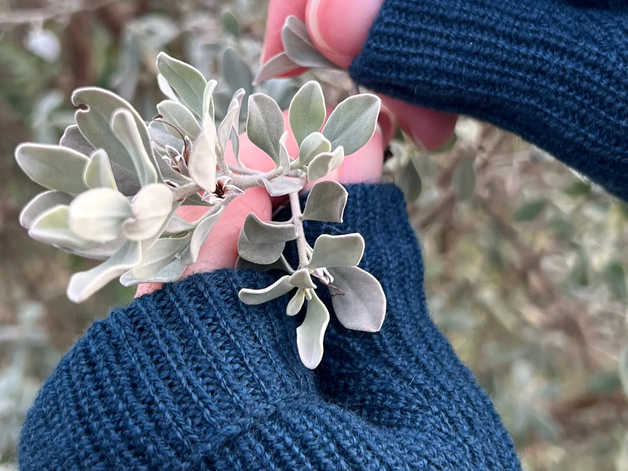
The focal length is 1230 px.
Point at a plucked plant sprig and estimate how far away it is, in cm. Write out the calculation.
Location: (192, 188)
Endpoints: (16, 155), (361, 237)
Size in pixels = √((361 − 16)² + (237 − 155)²) = 355 px
Real size ≈ 7.5 cm
Distance from the camera = focal length × real size ÷ size in pixels = 1230 × 7.5 ÷ 355 = 26.0 cm
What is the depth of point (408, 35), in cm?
31.4
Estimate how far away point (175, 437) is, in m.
0.270
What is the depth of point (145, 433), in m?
0.272
